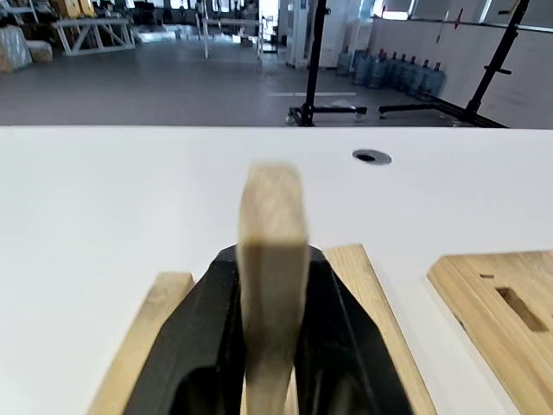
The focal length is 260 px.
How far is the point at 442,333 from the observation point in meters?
0.19

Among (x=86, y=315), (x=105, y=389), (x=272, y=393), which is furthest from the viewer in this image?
(x=86, y=315)

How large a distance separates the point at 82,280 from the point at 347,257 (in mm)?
210

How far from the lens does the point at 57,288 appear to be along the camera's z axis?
0.652 ft

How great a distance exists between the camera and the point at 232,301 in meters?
0.06

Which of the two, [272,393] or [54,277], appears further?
[54,277]

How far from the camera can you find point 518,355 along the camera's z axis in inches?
5.81

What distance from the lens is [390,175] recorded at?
1.201ft

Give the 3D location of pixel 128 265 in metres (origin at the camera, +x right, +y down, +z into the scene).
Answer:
(-0.123, 0.033, 0.218)

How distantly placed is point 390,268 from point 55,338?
254 mm

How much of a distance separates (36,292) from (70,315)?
4.0 centimetres

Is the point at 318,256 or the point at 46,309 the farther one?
the point at 46,309

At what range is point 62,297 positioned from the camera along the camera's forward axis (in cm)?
19.2

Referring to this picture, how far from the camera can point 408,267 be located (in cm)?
23.3

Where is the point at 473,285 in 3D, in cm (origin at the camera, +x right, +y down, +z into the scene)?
(13.7, 4.1, 18.3)

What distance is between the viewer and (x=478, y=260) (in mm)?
202

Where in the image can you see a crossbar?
(273, 234)

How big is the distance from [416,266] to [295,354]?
0.21 metres
